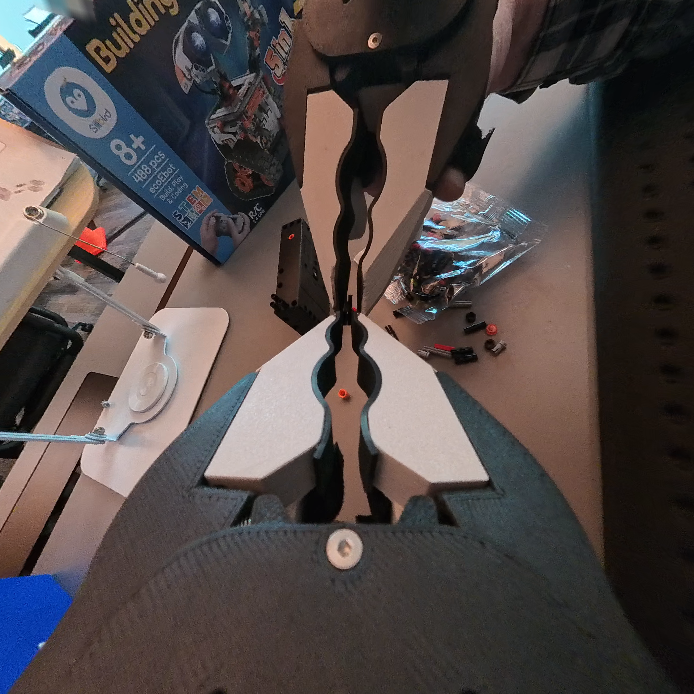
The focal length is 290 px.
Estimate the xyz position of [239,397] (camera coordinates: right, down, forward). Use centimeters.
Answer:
(-3.2, 1.5, 8.5)

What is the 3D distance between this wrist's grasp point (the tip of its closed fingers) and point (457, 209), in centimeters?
18.4

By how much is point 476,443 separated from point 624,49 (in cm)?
30.1

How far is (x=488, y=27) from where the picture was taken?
0.11 meters

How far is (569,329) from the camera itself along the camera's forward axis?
0.656ft

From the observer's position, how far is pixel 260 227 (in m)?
0.41

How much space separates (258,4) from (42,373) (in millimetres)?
1373

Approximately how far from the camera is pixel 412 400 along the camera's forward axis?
8.4 centimetres

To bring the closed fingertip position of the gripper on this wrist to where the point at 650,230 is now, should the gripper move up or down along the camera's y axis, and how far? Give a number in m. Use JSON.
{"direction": "up", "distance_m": 0.059}

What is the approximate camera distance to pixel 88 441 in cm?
31.9

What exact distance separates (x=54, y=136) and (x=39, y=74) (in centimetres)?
4.0

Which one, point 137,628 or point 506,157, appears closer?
point 137,628

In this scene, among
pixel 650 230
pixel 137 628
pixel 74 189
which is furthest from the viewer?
pixel 74 189

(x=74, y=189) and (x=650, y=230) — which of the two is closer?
(x=650, y=230)

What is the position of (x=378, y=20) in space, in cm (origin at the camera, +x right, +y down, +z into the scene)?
(1.3, -13.3, 11.9)

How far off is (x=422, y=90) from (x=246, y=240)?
343mm

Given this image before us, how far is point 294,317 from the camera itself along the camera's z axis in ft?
0.83

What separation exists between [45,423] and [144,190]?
39.5cm

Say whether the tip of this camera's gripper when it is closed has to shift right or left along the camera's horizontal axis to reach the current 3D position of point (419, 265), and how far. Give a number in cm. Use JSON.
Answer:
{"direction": "right", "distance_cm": 6.2}

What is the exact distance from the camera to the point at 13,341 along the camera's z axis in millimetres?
1010

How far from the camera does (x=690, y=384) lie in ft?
0.49

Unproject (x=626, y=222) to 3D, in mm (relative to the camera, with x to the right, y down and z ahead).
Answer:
(187, -83, 195)

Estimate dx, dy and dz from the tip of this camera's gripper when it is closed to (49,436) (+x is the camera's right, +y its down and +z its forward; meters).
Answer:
(-0.291, 0.103, 0.133)

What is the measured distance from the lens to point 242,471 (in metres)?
0.07

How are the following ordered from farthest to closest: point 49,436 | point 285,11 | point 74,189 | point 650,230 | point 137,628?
point 285,11 > point 49,436 > point 74,189 > point 650,230 > point 137,628

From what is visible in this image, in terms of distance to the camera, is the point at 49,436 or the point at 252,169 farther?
the point at 252,169

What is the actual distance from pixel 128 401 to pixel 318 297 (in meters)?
0.28
